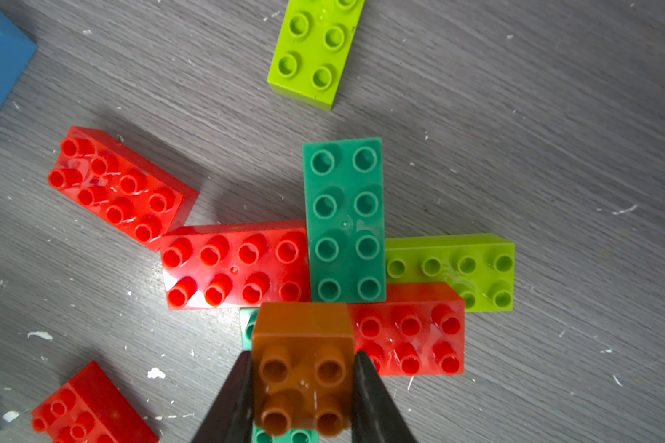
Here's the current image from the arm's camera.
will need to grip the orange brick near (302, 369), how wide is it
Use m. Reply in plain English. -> Width-wise, the orange brick near (302, 369) comes in at 0.028 m.
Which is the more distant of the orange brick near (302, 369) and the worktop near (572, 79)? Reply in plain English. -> Between the orange brick near (302, 369) and the worktop near (572, 79), the more distant from the lens is the worktop.
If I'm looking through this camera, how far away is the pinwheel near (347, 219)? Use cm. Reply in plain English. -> The estimated depth of the pinwheel near (347, 219) from the camera is 11.6 cm.
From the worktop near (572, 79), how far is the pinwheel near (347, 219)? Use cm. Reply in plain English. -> Taking depth into account, the worktop near (572, 79) and the pinwheel near (347, 219) are 13.2 cm apart.
